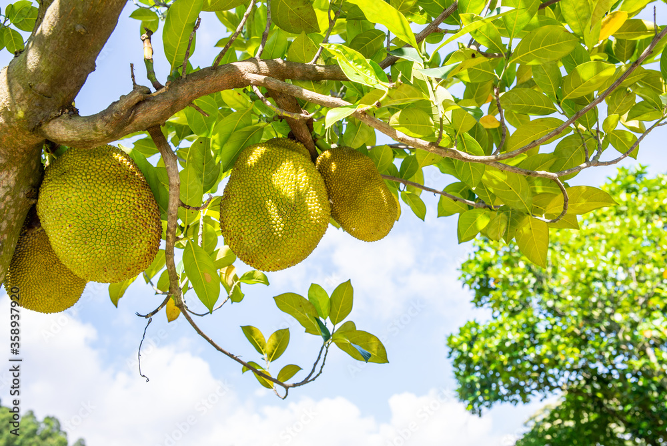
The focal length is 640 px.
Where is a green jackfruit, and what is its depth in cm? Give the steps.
Position in the image: (100, 213)
Endpoints: (68, 149), (131, 276)
Apparent span = sqrt((131 - 68)^2 + (276 - 149)^2) = 142 px
True span: about 28.9 cm
Depth = focal length * true span / apparent span = 640 * 28.9 / 142 = 130.3 cm
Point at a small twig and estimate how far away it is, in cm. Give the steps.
Position in the image: (440, 192)
Endpoints: (380, 175), (499, 207)
Apparent span = sqrt((499 - 380)^2 + (207 - 175)^2) = 123 px
True span: about 31.0 cm
Depth = focal length * true span / apparent span = 640 * 31.0 / 123 = 161.3 cm
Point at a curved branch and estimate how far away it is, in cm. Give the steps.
Position in the image: (170, 101)
Endpoints: (37, 133), (338, 67)
Apparent span = sqrt((338 - 37)^2 + (133 - 67)^2) = 308 px
True span: about 61.9 cm
Depth = focal length * true span / apparent span = 640 * 61.9 / 308 = 128.6 cm
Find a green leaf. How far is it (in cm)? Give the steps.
Position in the image: (581, 200)
Endpoints: (547, 207), (610, 196)
Apparent span = sqrt((610 - 547)^2 + (207 - 196)^2) = 64 px
True span: about 14.3 cm
Depth = focal length * true span / apparent span = 640 * 14.3 / 64 = 143.0 cm
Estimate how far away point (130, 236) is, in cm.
131.1
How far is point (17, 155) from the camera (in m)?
1.26
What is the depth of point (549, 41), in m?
1.20
